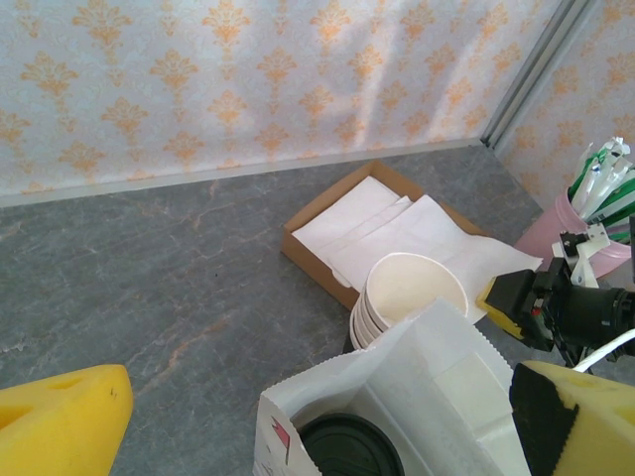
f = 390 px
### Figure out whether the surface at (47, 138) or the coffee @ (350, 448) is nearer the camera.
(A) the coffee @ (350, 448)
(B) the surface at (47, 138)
A

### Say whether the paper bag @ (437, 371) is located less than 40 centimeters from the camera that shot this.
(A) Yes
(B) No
A

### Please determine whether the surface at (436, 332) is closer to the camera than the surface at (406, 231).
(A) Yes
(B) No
A

